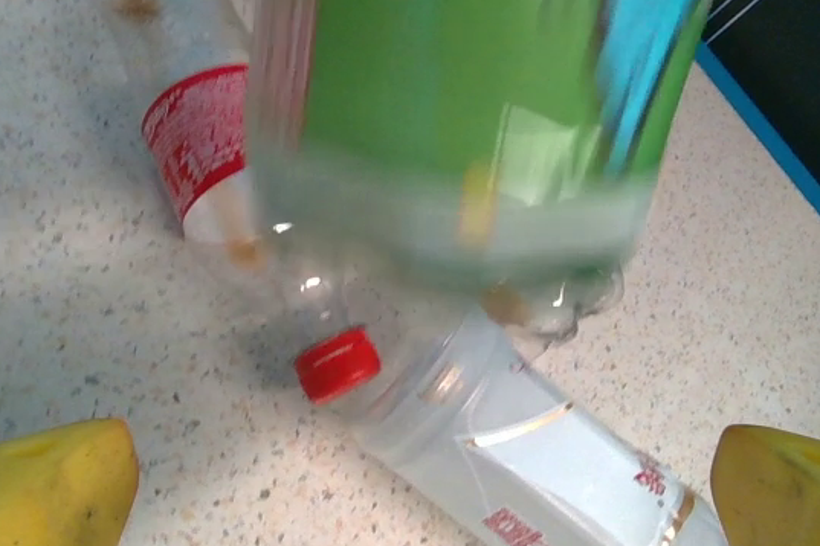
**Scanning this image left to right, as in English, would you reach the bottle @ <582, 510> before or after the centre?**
after

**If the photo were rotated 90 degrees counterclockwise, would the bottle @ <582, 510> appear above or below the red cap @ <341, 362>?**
above

